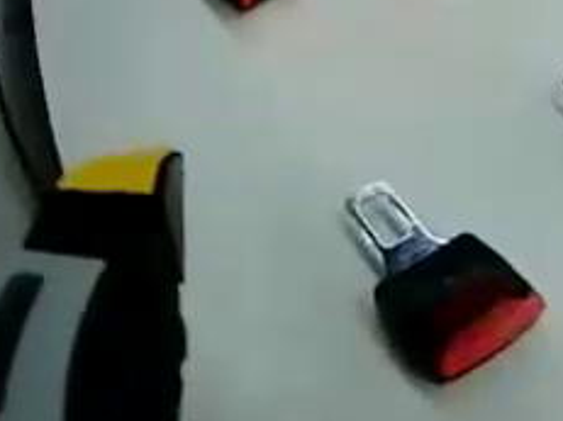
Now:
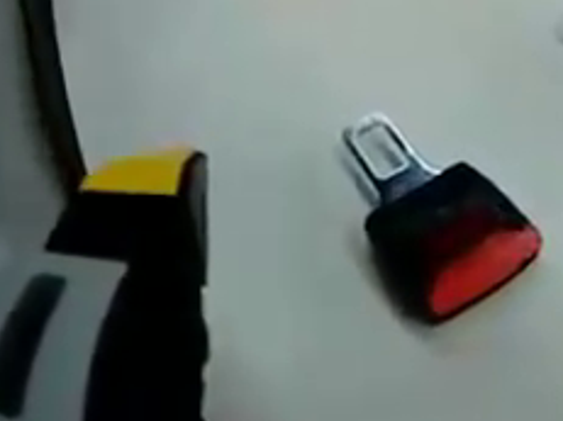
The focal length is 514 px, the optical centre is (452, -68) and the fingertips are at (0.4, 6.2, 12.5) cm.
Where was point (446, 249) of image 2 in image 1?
[454, 317]
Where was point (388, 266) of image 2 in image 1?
[397, 332]
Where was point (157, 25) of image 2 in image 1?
[147, 78]
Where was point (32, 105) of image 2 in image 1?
[9, 155]
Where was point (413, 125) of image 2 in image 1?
[414, 194]
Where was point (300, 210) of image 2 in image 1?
[308, 279]
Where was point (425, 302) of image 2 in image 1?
[434, 367]
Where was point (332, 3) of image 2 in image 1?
[327, 65]
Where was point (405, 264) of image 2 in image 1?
[414, 330]
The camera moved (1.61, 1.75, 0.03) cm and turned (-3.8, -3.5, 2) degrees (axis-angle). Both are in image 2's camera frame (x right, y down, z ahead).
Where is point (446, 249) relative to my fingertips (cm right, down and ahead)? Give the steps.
Same point in image 1: (454, 317)
Lens distortion: too large to triangulate
Depth by eye ≈ 14.4 cm
Right of the camera ≈ -0.2 cm
Down from the camera ≈ 10.3 cm
From the fingertips = (right, down, depth) − fingertips = (-0.2, 10.3, 14.4) − (0.4, 6.2, 12.5) = (-0.6, 4.1, 1.9) cm
Would the fingertips close on that exact spot? no
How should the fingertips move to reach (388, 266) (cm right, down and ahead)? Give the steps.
Same point in image 1: (397, 332)
Lens distortion: large, but it mostly cancels out here
With the camera's turn undone = (397, 332) rotated by (3.8, 3.5, -2) degrees = (443, 280)
Shift in x = 443 − 388 = 55 px
Pixels from centre = 443 − 452 = -9 px
Depth = (focal length × move right − pixels from centre × move ahead) / shift = (514 × 1.61 − (-9) × 0.03) / 55 = (827.54 − (-0.27)) / 55 = 827.81 / 55 = 15.1 cm
Right of the camera ≈ -2.2 cm
Down from the camera ≈ 11.7 cm
From the fingertips = (right, down, depth) − fingertips = (-2.2, 11.7, 15.1) − (0.4, 6.2, 12.5) = (-2.6, 5.5, 2.6) cm
Would the fingertips close on that exact spot? no
